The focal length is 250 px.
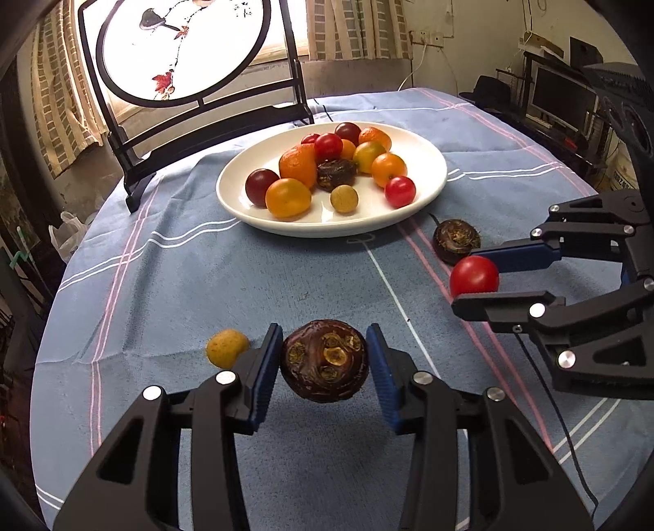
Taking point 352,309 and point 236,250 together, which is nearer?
point 352,309

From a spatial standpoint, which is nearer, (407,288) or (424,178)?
(407,288)

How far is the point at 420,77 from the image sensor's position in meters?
0.884

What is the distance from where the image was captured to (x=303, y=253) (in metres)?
0.210

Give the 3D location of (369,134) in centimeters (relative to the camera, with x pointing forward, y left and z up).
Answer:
(27.9, -5.8, 16.7)

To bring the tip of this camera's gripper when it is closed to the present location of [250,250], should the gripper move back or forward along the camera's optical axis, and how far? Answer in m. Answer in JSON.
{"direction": "forward", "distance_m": 0.089}

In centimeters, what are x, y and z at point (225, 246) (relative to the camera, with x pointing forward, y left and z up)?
(22.8, 9.4, 2.1)

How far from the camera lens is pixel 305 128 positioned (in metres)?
0.339

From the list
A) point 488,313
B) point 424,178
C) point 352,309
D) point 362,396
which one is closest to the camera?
point 488,313

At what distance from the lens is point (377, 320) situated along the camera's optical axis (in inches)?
6.52

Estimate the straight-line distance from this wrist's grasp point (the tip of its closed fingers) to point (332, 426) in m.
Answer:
0.056

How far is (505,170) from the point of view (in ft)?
0.898

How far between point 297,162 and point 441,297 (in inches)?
7.02

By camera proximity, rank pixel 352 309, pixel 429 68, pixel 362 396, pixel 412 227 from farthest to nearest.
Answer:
pixel 429 68, pixel 412 227, pixel 352 309, pixel 362 396

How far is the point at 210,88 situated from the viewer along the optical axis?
306mm

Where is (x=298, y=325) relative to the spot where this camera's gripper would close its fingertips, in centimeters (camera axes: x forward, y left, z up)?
(3.8, 1.7, -0.4)

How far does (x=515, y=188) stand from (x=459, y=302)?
253 millimetres

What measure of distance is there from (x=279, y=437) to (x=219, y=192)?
223mm

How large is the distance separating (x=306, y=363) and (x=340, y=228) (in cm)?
10.2

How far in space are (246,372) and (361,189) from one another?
21.9 cm

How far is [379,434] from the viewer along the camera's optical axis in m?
0.116

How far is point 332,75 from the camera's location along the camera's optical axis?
87.1 cm

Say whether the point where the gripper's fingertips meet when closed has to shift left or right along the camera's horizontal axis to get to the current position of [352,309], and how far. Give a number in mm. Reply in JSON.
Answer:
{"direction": "right", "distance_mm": 20}

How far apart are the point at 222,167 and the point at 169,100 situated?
0.163 m

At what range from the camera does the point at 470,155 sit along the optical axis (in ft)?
1.008

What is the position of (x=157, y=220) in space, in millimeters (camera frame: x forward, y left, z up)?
(277, 221, 64)

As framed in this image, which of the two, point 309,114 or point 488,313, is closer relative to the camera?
point 488,313
